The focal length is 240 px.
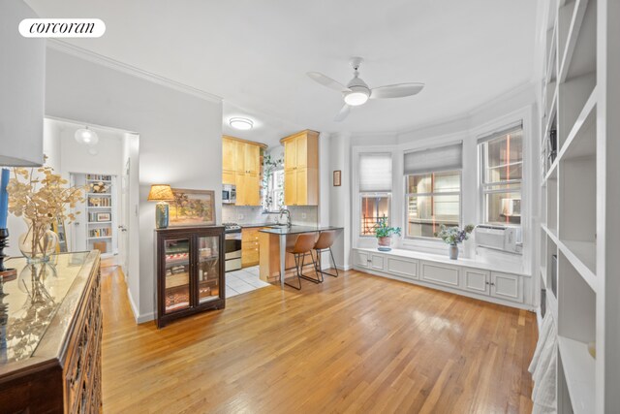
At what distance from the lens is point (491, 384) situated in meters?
1.72

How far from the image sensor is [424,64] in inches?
95.6

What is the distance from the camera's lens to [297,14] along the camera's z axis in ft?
5.87

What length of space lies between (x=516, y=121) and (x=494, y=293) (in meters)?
2.21

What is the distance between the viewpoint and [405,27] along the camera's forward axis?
1921mm

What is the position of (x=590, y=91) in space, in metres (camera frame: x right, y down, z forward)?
(1.29, -0.53, 1.10)

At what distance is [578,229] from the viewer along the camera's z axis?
3.61 feet

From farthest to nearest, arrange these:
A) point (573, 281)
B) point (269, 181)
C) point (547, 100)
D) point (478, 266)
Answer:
point (269, 181) → point (478, 266) → point (547, 100) → point (573, 281)

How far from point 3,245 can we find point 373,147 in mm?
4681

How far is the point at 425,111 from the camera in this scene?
364 cm

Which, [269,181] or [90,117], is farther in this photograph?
[269,181]

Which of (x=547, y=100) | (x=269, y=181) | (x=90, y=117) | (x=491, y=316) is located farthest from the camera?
(x=269, y=181)

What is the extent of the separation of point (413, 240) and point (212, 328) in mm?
3592

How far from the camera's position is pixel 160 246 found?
254 cm

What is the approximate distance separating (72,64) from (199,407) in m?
3.06

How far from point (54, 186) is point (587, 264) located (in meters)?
2.43

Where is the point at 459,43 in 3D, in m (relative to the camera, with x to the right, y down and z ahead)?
(1.32, -1.44, 2.10)

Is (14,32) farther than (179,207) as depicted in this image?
No

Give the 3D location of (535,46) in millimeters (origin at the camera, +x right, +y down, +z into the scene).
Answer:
(2022, -1444, 2139)

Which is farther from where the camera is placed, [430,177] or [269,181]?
[269,181]

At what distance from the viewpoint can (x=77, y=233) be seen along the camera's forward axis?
5180 mm

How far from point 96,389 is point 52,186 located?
1104 mm

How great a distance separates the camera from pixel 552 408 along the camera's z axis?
1.20m
